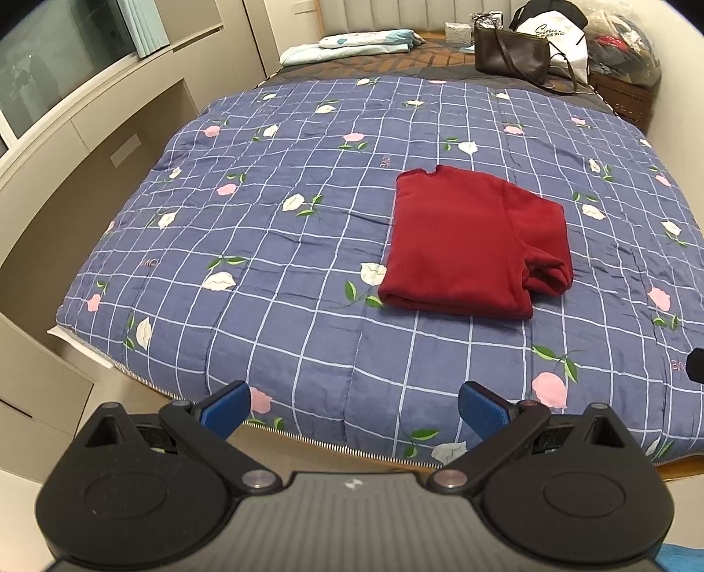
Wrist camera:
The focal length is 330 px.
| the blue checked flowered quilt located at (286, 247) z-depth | 51.5 centimeters. |
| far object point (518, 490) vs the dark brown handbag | The dark brown handbag. |
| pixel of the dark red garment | (471, 247) |
